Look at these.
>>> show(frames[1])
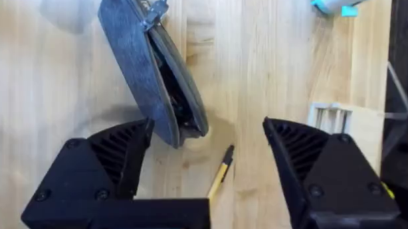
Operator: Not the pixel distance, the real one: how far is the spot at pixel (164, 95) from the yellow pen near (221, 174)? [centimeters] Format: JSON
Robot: {"answer_cm": 17.4}
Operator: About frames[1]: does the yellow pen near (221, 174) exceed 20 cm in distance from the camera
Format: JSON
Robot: {"answer": true}
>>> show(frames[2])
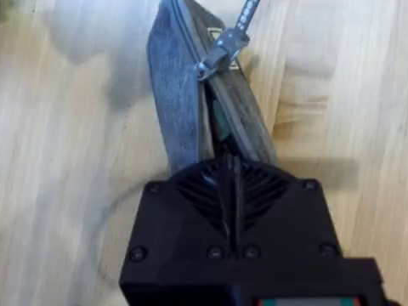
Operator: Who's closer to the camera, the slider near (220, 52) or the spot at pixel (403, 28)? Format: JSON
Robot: {"answer": "slider near (220, 52)"}
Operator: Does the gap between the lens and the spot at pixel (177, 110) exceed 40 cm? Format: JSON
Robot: {"answer": false}
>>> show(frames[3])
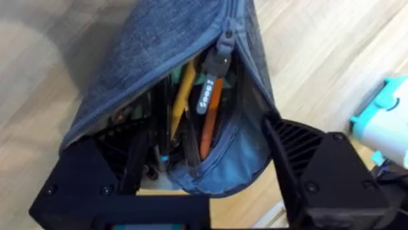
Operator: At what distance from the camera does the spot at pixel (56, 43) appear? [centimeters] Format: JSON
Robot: {"answer_cm": 18.9}
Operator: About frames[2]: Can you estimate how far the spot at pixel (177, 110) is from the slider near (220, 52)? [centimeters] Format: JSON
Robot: {"answer_cm": 5.4}
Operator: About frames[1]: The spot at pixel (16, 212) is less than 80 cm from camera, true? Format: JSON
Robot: {"answer": true}
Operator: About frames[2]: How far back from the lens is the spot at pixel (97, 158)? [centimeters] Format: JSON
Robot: {"answer_cm": 30.7}
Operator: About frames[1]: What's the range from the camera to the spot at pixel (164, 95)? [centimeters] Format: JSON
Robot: {"answer_cm": 31.1}
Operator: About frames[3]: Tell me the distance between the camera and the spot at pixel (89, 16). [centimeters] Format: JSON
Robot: {"answer_cm": 19.1}
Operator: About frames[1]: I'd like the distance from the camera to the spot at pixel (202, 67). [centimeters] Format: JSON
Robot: {"answer_cm": 39.5}
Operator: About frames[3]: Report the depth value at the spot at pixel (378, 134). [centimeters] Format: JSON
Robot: {"answer_cm": 34.2}
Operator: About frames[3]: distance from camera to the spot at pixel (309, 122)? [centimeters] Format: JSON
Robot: {"answer_cm": 35.0}
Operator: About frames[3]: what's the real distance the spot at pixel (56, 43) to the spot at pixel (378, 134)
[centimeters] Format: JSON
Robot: {"answer_cm": 41.5}
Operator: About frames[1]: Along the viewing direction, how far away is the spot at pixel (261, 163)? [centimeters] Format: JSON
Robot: {"answer_cm": 42.9}
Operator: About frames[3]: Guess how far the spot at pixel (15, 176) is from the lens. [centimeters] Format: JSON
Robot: {"answer_cm": 21.4}
